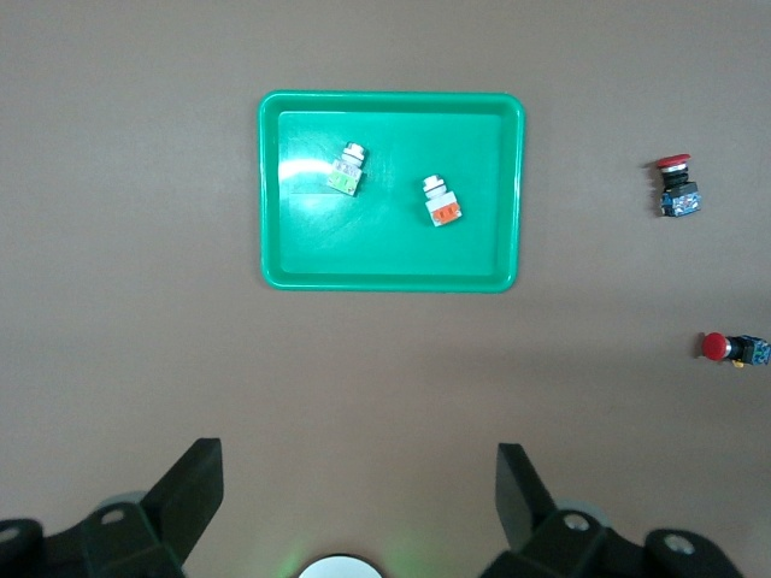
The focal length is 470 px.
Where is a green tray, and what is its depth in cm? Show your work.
Location: (393, 259)
Edges: (259, 190), (521, 193)
Size in the image = sqrt((521 - 259)^2 + (193 - 190)^2) = 262 px
Physical size: about 33.7 cm
Depth = focal length * physical size / size in the image = 470 * 33.7 / 262 = 60.5 cm
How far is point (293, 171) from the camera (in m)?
0.62
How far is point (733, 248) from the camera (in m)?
0.64
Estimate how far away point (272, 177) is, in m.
0.61
